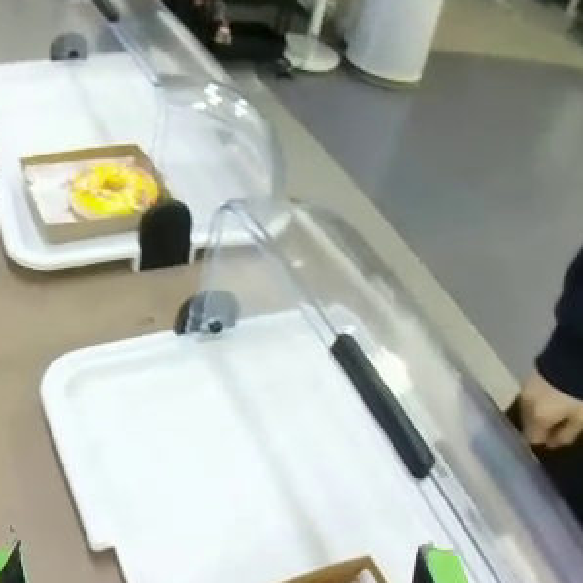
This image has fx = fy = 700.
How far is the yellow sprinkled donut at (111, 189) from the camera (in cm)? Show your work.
True span ≈ 9.3 cm
Opposite edges: (70, 191), (158, 191)
Apparent span = 158 - 70 = 88 px
Distance from the camera = focal length · true span / apparent span = 700 · 9.3 / 88 = 74.0 cm
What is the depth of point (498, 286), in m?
2.253
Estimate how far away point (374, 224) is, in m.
2.356
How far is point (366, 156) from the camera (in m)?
2.702
